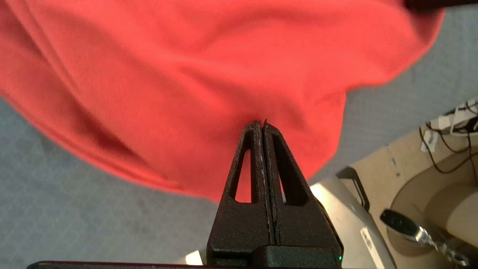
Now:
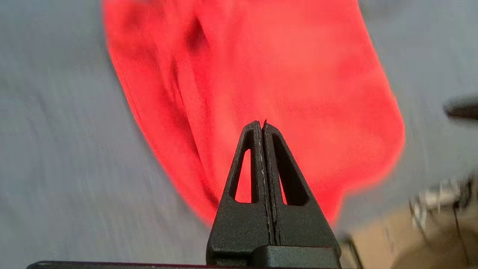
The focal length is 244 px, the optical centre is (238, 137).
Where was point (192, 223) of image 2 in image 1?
[92, 179]
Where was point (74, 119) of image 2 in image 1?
out of view
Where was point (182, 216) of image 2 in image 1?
[69, 170]
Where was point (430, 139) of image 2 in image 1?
[467, 24]
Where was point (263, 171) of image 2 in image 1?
on the gripper
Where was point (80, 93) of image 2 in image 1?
out of view
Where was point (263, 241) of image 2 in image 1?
on the gripper
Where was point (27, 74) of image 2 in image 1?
out of view
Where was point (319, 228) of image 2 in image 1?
on the gripper
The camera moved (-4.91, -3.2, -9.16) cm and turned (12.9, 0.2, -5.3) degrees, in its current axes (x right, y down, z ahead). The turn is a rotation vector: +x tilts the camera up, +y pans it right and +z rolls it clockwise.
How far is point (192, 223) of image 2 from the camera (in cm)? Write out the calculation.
Match in image 1: (92, 179)
Lens distortion: small
With the camera's turn undone = (92, 179) rotated by (-12.9, -0.2, 5.3) degrees = (76, 224)
Shift in x = 76 − 192 = -116 px
Pixels from centre = 76 − 238 = -162 px
Depth = (focal length × move right − pixels from centre × move ahead) ÷ shift = (244 × (-4.91) − (-162) × (-9.16)) ÷ (-116) = (-1198.04 − 1483.92) ÷ (-116) = -2681.96 ÷ (-116) = 23.1 cm
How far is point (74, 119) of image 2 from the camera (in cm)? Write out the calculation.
Match in image 1: out of view, so can't triangulate
Depth ≈ 19.3 cm
